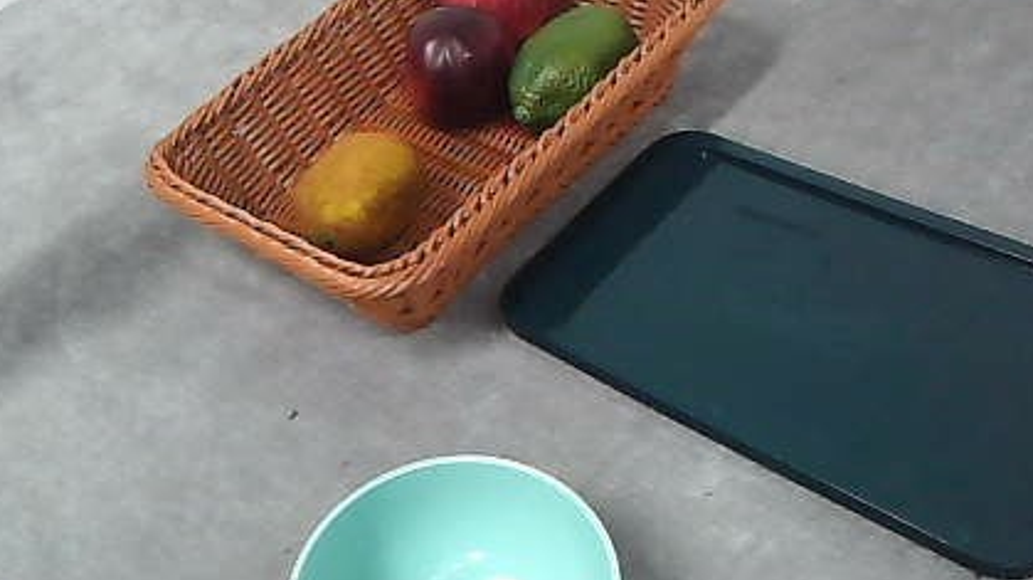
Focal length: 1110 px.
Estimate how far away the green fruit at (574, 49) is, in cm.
58.2
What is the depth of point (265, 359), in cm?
55.5
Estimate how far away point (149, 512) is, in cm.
50.7
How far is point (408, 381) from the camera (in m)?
0.529
